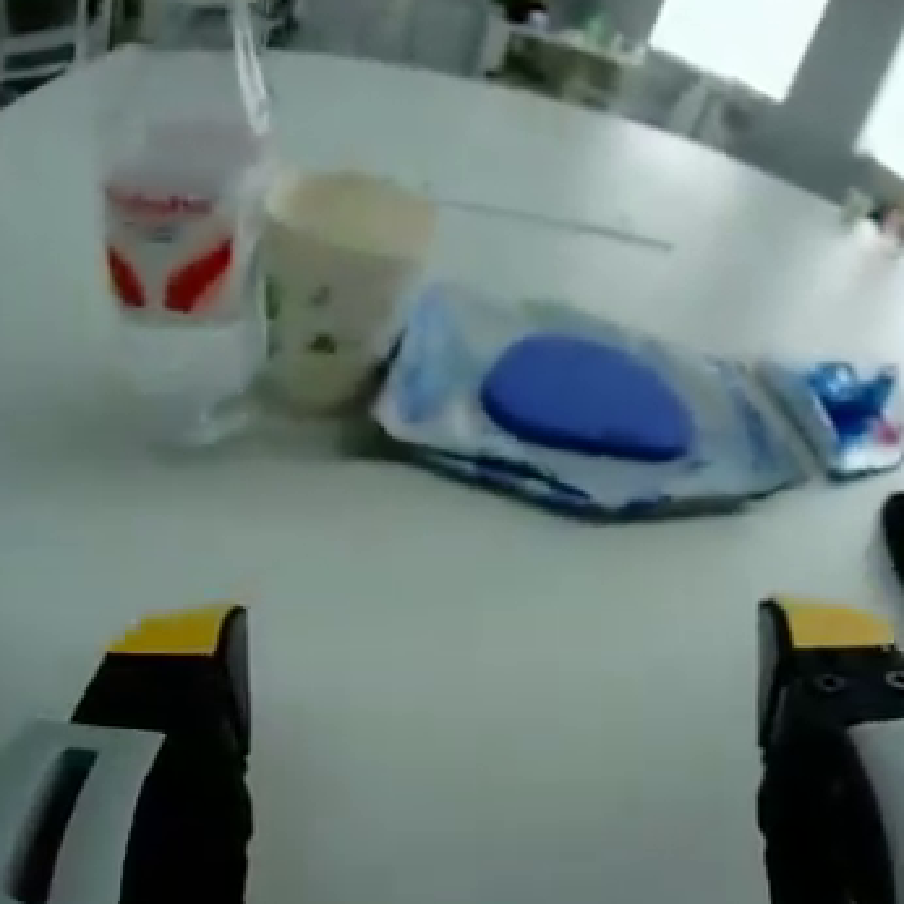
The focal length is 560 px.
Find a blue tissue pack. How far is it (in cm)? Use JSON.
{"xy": [557, 408], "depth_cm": 25.5}
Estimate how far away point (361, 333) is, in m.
0.203
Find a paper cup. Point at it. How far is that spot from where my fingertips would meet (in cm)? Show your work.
Where the fingertips would meet: at (477, 589), depth ~ 12.4 cm
Paper cup: at (343, 265), depth ~ 18.1 cm
Forward = object depth - fingertip depth = 18.1 - 12.4 = 5.7 cm
Right of the fingertips ~ -4.6 cm
Down from the fingertips ~ -8.7 cm
Straight-line distance = sqrt(forward**2 + right**2 + down**2) = sqrt(5.7**2 + (-4.6)**2 + (-8.7)**2) = 11.4 cm
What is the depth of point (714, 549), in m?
0.230
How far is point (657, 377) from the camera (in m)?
0.296
